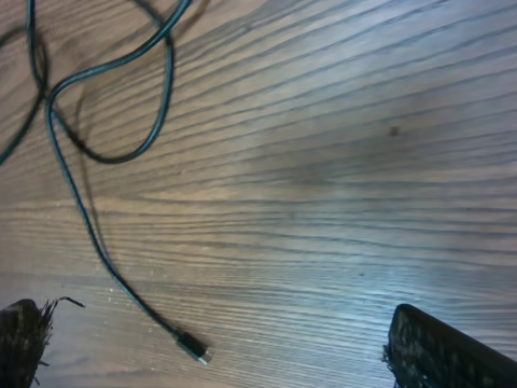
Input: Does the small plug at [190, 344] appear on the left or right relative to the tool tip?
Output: From what I can see, left.
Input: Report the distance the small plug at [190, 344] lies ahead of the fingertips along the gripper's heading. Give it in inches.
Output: 5.2 in forward.
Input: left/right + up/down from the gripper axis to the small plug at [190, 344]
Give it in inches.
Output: Move 1.0 in left and 6.1 in down.
